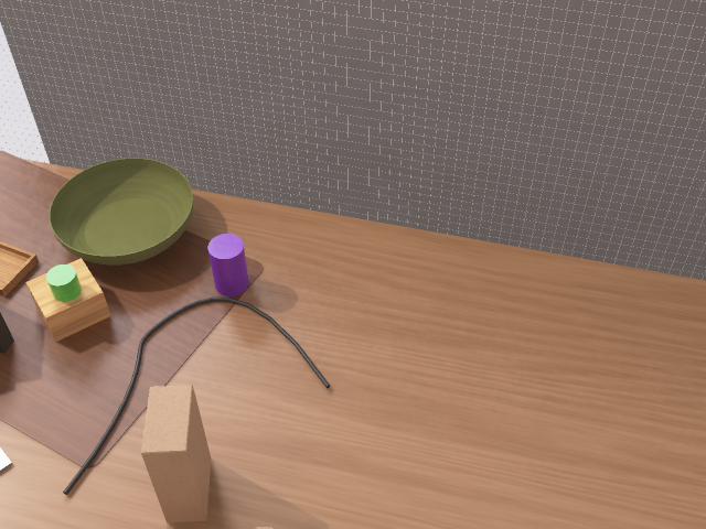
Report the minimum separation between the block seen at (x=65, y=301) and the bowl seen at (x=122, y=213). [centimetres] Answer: 0.5
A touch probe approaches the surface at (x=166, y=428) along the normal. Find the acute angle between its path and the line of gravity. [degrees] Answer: 0
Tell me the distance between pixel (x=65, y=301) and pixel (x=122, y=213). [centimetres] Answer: 17.7
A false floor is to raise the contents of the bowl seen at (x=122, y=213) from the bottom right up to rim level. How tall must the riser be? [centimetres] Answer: 3.9
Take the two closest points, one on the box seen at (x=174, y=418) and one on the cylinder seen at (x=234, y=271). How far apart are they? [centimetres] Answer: 20.6
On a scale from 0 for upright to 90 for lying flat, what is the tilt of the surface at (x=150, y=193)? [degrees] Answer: 60
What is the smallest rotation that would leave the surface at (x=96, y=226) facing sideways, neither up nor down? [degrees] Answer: 90
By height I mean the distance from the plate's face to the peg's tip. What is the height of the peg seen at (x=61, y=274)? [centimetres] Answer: 2.7
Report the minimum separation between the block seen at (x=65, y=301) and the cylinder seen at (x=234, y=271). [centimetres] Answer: 12.0
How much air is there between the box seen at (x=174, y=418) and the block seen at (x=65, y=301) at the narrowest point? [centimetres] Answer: 20.2
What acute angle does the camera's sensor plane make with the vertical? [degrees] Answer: 48
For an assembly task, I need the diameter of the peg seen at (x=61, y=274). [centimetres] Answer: 3.1
